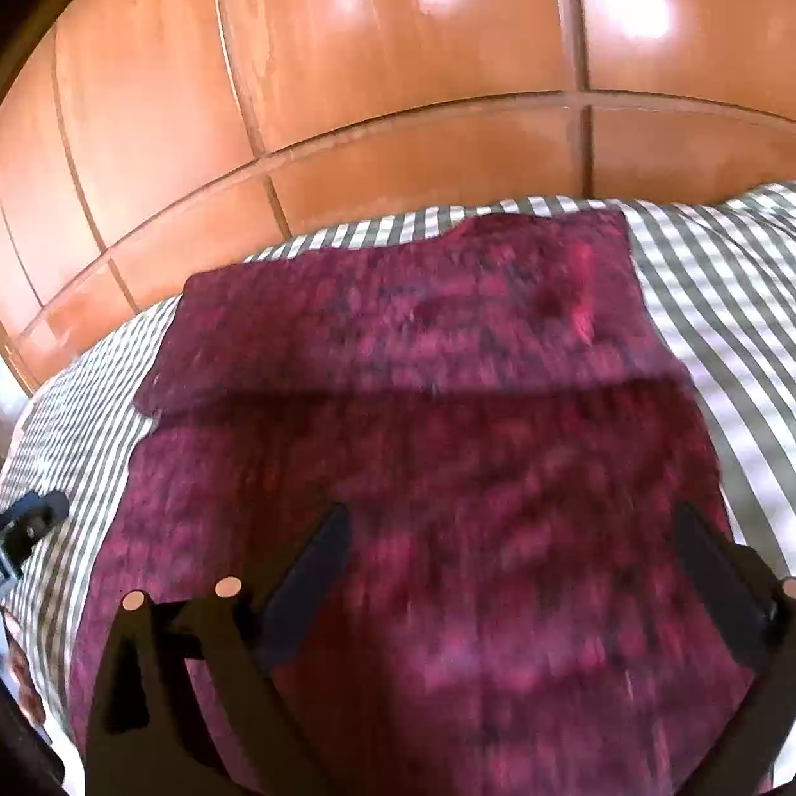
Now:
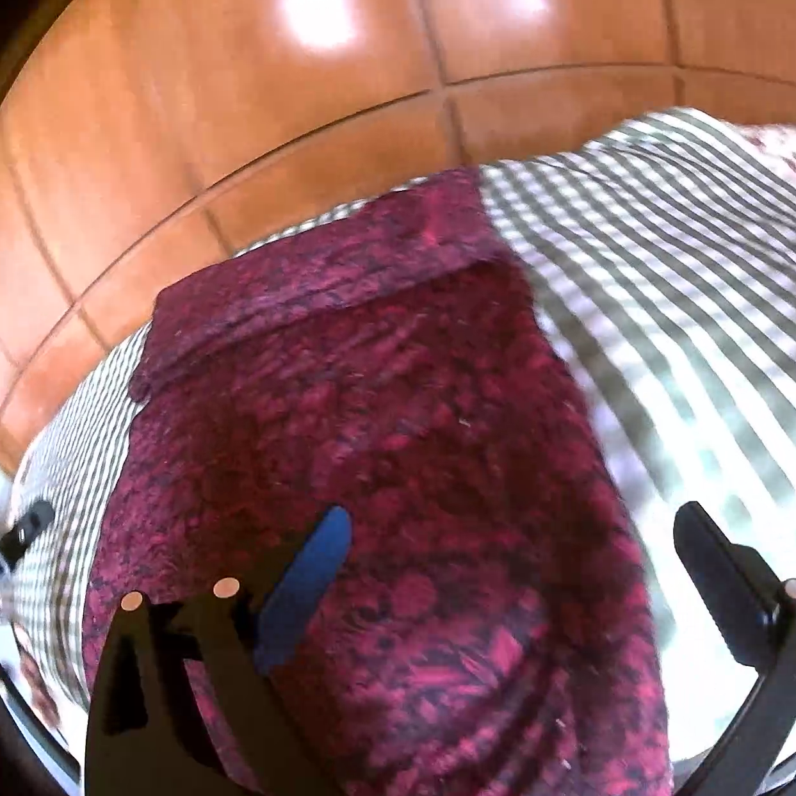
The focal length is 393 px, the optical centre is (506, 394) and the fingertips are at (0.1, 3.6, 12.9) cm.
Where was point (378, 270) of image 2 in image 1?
[496, 353]
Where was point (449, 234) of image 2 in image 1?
[602, 320]
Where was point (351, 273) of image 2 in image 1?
[454, 345]
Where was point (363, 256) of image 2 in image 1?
[475, 323]
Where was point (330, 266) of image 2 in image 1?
[425, 326]
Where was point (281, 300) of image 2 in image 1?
[345, 358]
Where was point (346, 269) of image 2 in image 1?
[448, 337]
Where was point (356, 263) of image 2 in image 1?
[464, 333]
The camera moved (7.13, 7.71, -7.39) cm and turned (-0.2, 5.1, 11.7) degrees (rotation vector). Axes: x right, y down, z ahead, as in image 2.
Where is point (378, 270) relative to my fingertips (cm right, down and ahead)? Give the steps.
Match in image 1: (496, 353)
Lens distortion: too large to triangulate
Depth by eye ≈ 27.9 cm
Right of the camera ≈ -9.9 cm
Down from the camera ≈ -9.5 cm
From the fingertips = (right, down, depth) − fingertips = (-9.9, -9.5, 27.9) − (0.1, 3.6, 12.9) = (-10.0, -13.1, 15.0) cm
Would the fingertips close on that exact spot? no
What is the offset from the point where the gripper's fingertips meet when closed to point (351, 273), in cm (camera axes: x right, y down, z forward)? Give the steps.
Match in image 1: (454, 345)
Lens distortion: too large to triangulate
Depth by eye ≈ 28.1 cm
Right of the camera ≈ -12.2 cm
Down from the camera ≈ -9.6 cm
From the fingertips = (right, down, depth) − fingertips = (-12.2, -9.6, 28.1) − (0.1, 3.6, 12.9) = (-12.3, -13.2, 15.2) cm
Would the fingertips close on that exact spot? no
